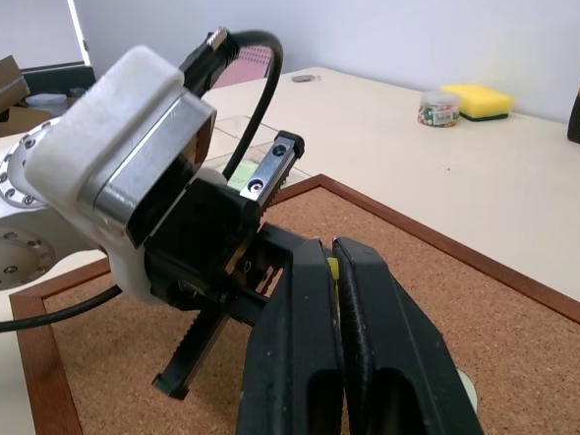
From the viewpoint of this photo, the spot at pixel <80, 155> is 3.7 inches away.
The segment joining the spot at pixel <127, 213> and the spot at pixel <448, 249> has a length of 10.4 inches.
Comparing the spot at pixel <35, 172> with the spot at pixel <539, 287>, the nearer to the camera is the spot at pixel <35, 172>.
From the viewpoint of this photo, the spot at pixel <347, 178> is 17.1 inches away.
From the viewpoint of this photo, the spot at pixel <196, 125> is 4.3 inches away.
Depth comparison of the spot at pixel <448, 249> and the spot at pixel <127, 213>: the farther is the spot at pixel <448, 249>.
